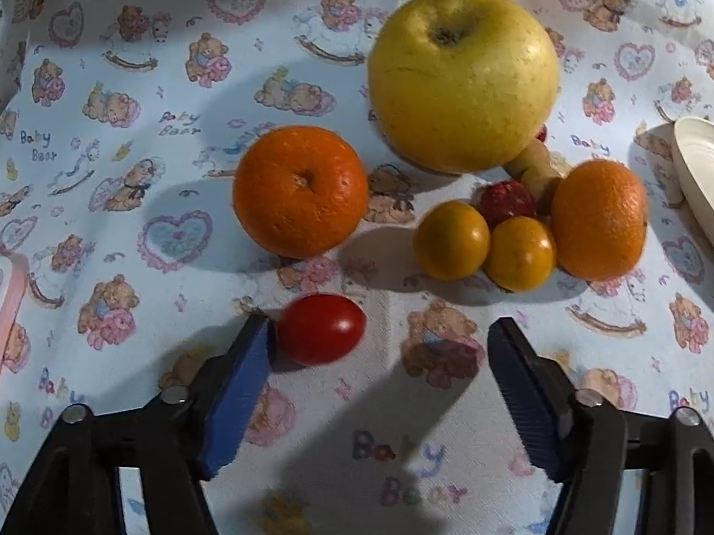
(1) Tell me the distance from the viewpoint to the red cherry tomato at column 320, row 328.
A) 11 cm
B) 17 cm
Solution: A
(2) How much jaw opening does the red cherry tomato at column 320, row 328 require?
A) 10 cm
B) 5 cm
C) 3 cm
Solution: C
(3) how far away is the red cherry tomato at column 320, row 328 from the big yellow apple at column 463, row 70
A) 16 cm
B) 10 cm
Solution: B
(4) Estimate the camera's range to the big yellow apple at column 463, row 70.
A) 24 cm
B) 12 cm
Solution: B
